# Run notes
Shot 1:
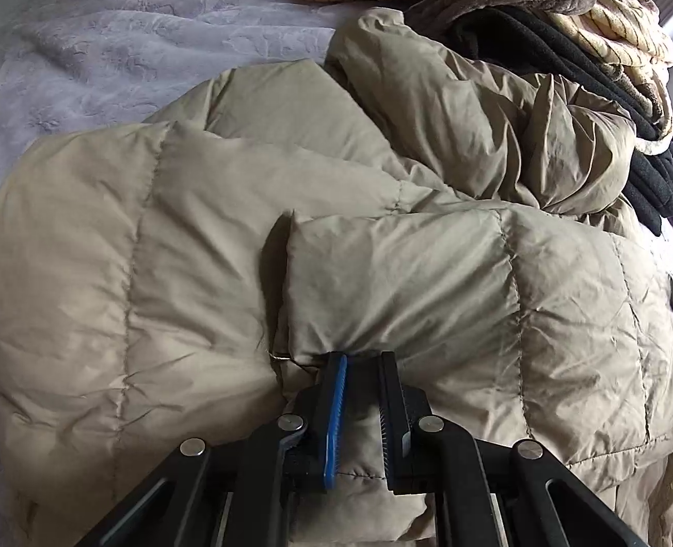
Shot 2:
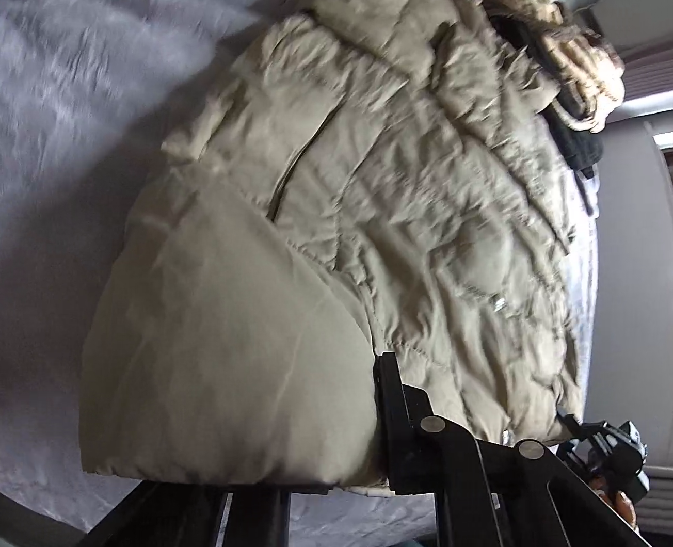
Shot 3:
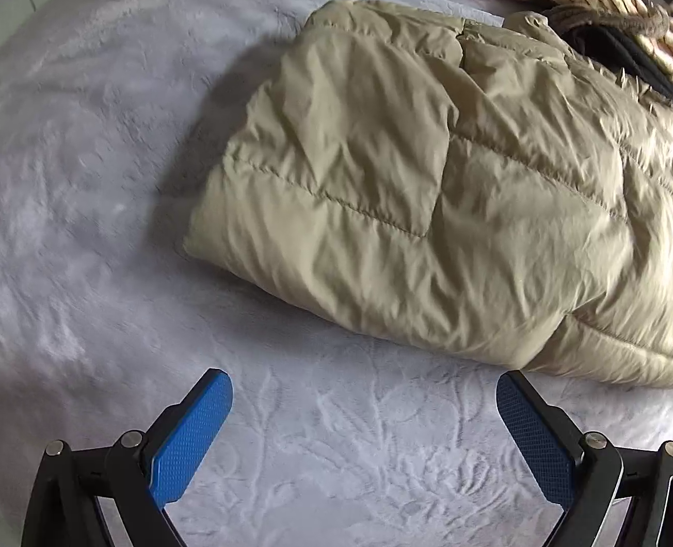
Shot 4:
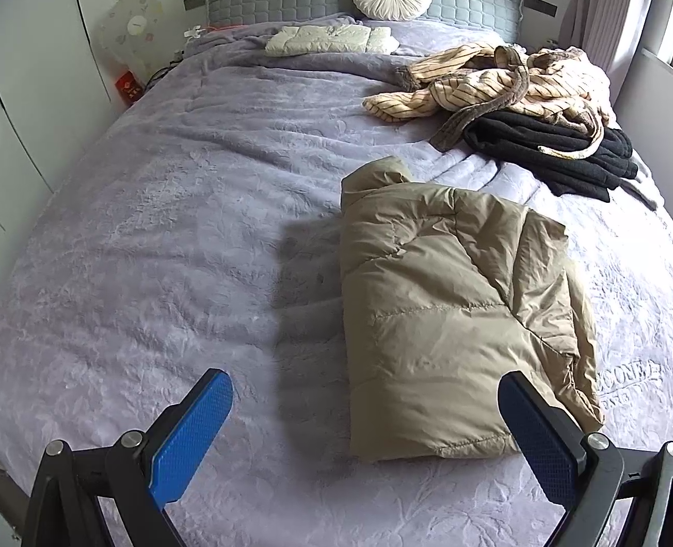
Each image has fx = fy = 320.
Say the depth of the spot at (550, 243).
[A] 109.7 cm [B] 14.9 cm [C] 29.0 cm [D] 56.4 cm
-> [C]
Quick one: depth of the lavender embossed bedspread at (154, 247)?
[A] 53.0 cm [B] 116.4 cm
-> [A]
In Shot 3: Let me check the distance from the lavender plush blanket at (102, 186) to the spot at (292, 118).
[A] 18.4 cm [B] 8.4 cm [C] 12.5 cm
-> [A]
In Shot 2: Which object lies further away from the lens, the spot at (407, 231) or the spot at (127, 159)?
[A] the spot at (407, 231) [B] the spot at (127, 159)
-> [A]
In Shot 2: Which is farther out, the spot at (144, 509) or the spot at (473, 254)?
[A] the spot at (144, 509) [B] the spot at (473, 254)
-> [B]
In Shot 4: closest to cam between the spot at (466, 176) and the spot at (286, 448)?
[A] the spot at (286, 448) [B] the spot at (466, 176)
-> [A]
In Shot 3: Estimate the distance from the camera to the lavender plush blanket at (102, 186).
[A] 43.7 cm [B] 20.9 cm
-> [B]
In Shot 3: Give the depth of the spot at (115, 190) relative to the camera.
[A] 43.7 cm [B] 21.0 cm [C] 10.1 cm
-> [B]
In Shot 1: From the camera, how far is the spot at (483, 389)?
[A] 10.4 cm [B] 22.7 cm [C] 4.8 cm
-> [A]
